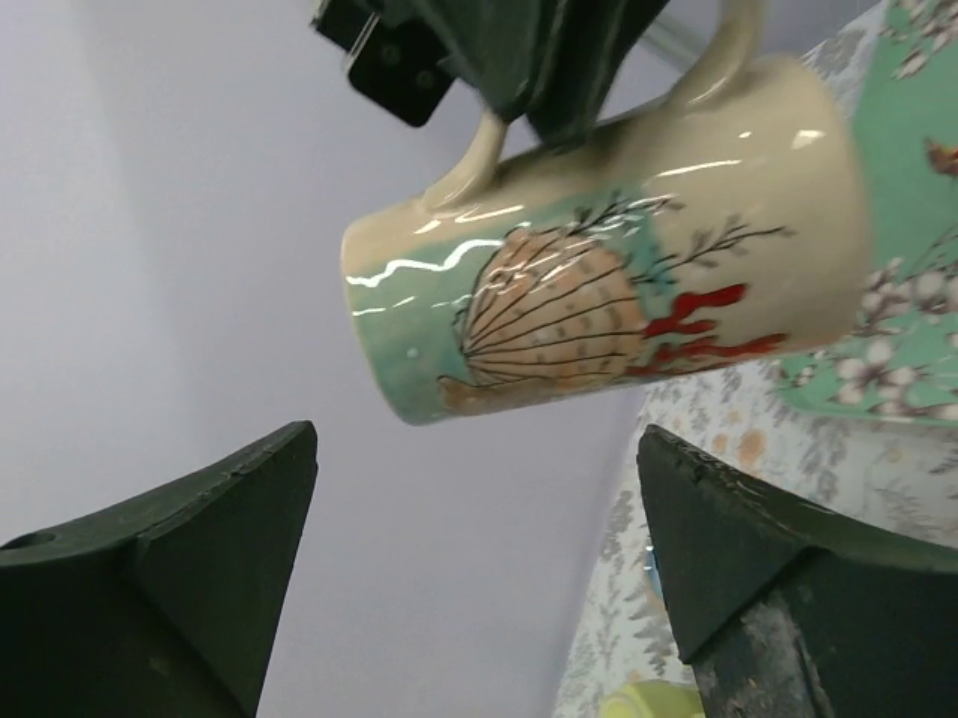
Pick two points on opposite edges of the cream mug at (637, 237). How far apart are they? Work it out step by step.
True size ≈ 13.8 cm
Edges: (371, 365), (849, 137)
Size in the image = sqrt((849 - 371)^2 + (365 - 137)^2) = 530 px
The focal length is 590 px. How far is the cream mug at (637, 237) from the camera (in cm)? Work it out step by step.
Depth = focal length * true size / size in the image = 590 * 13.8 / 530 = 15.4 cm
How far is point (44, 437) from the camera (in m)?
0.476
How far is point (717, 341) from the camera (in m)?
0.162
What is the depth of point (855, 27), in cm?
58.7
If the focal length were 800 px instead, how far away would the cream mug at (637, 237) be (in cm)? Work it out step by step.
Depth = focal length * true size / size in the image = 800 * 13.8 / 530 = 20.8 cm
